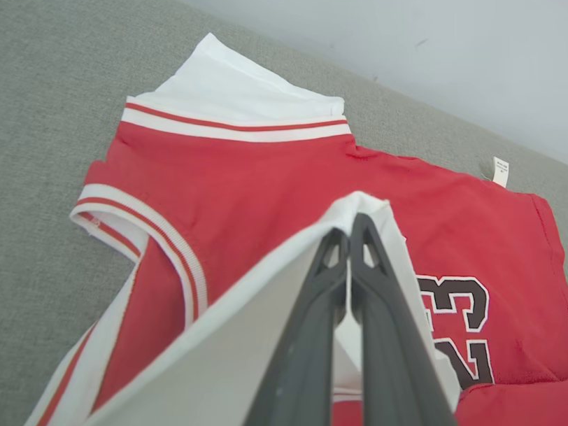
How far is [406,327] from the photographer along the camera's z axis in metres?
0.07

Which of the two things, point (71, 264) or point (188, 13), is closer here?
point (71, 264)

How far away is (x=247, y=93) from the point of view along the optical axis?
0.910 ft

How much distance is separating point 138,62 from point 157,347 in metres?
0.20

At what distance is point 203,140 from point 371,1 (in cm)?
34.4

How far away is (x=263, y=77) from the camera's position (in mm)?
294

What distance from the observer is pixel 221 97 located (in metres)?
0.26

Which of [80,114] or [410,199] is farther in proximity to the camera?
[410,199]

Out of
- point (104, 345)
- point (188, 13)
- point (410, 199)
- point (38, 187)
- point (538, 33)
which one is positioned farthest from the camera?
point (538, 33)

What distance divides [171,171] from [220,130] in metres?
0.04

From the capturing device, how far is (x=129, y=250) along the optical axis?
199 mm

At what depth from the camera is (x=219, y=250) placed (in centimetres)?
20.8

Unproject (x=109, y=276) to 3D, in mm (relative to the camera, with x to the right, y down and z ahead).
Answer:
(-87, 32, 193)

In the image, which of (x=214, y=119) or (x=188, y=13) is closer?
(x=214, y=119)

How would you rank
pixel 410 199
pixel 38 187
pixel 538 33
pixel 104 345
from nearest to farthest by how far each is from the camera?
pixel 104 345 → pixel 38 187 → pixel 410 199 → pixel 538 33

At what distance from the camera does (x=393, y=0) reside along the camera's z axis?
42.0 cm

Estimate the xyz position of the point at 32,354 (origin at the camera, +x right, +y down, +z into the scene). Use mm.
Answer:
(-110, 62, 173)

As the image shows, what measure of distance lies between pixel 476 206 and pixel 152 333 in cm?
27.8

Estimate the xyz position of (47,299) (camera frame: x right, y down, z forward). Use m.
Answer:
(-0.110, 0.040, 0.182)

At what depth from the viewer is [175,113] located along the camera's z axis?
233 mm

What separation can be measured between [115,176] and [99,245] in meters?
0.04

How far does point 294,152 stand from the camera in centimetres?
25.4

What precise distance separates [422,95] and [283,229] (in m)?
0.45
